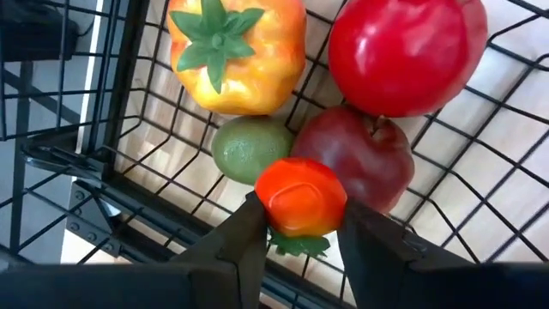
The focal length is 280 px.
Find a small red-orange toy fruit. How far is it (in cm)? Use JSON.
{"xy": [300, 196], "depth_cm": 8.9}
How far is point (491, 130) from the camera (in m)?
0.174
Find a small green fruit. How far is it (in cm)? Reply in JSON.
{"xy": [250, 148], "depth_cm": 17.0}
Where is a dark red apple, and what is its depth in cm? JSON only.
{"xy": [364, 163], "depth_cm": 14.0}
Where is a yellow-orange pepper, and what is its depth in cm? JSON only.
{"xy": [238, 51], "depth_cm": 12.9}
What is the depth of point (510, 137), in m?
0.173
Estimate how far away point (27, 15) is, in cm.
99.7
